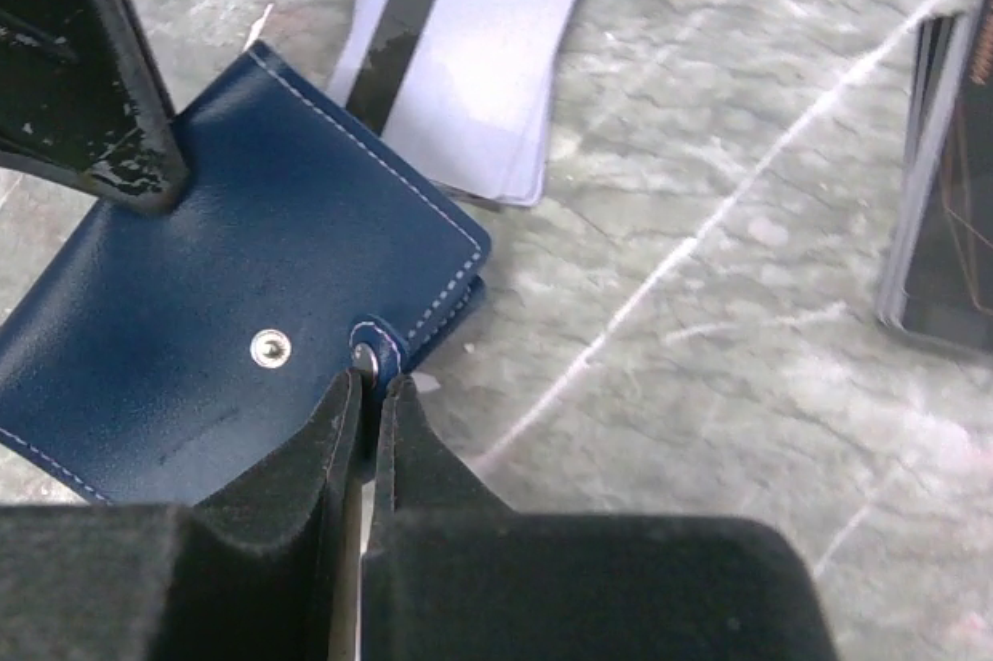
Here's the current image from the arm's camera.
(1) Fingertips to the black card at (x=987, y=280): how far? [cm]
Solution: That's about 14.6 centimetres.
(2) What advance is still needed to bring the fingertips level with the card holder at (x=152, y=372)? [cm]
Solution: Approximately 0.6 centimetres.
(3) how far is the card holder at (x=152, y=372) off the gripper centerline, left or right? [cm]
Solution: Best guess: 5.0 centimetres left.
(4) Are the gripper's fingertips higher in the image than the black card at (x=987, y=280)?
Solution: No.
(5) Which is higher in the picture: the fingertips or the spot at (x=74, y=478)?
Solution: The fingertips are higher in the picture.
